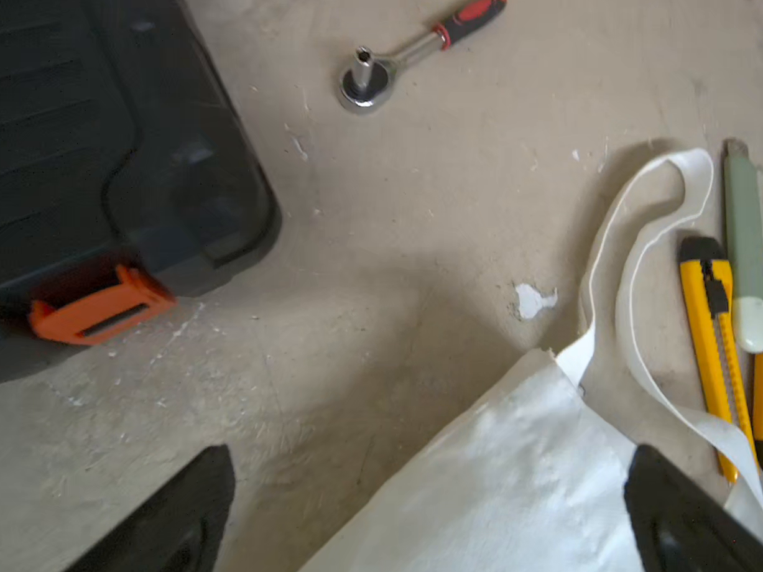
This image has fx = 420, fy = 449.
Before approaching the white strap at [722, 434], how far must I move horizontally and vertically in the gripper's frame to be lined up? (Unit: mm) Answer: right: 177 mm, down: 131 mm
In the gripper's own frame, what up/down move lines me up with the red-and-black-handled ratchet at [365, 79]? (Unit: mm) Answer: up: 53 mm
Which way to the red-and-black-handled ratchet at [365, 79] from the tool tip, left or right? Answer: left
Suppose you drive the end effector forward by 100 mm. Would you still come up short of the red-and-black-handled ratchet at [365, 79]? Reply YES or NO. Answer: YES
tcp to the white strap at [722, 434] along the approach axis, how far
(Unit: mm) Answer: about 115 mm
